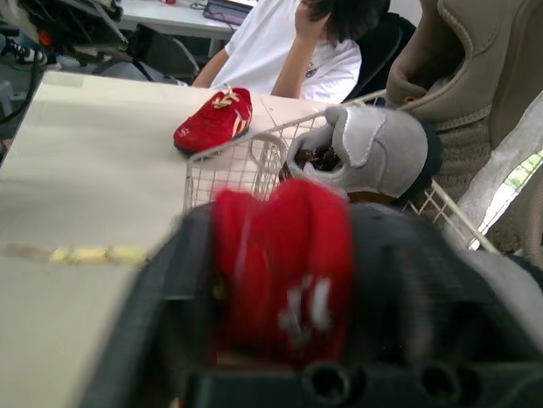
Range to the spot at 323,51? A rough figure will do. Somewhere near 92 cm.
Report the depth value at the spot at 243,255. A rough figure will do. Looks like 7 cm.
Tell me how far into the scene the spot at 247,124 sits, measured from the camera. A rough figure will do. Roughly 57 cm.
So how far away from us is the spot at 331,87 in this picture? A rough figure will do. Looks like 93 cm.
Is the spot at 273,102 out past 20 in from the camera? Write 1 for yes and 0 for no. 1
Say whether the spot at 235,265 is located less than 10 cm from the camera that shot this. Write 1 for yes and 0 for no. 1
